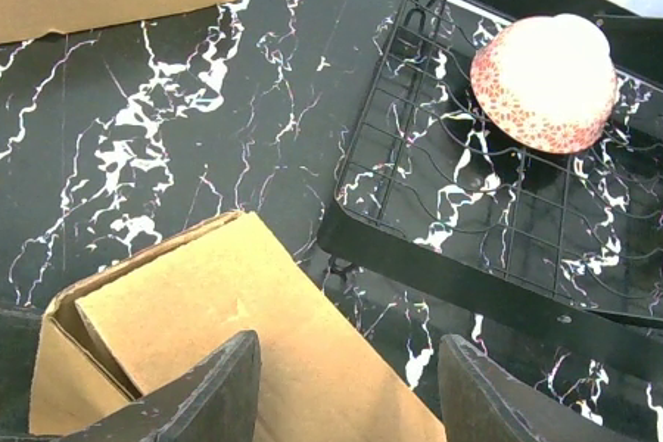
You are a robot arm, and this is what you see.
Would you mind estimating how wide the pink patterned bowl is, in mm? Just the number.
98
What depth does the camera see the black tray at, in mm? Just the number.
444
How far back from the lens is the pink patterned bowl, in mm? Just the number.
408
